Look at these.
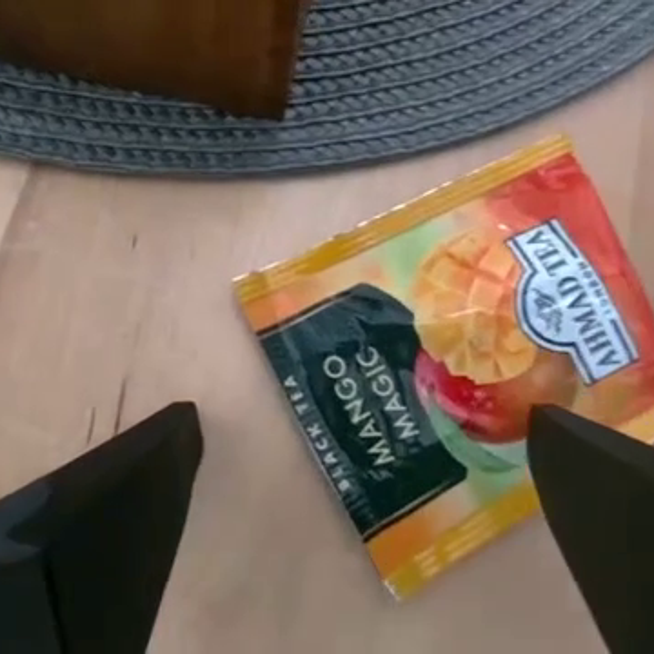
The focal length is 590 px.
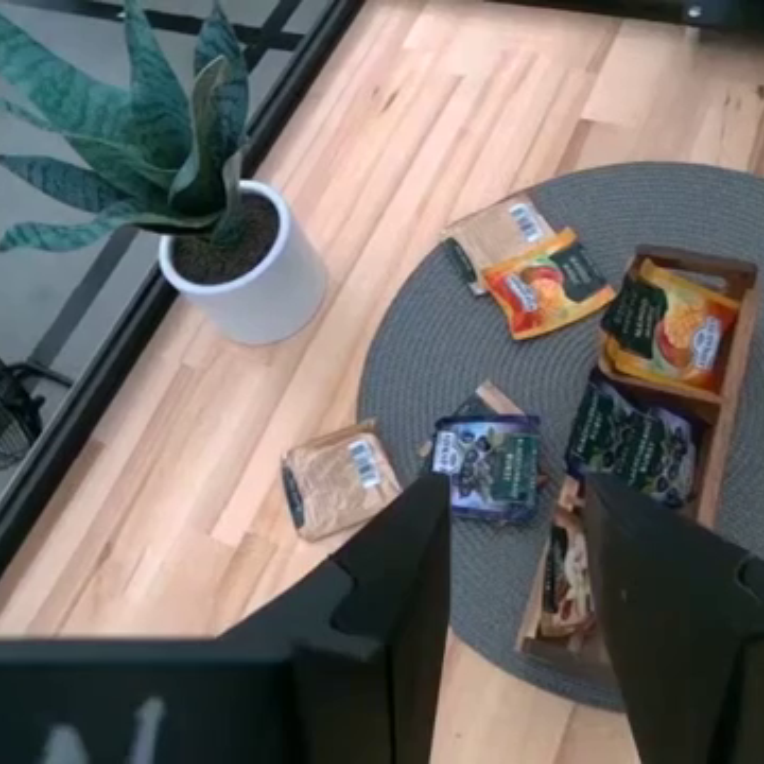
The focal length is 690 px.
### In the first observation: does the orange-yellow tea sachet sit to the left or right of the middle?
Right

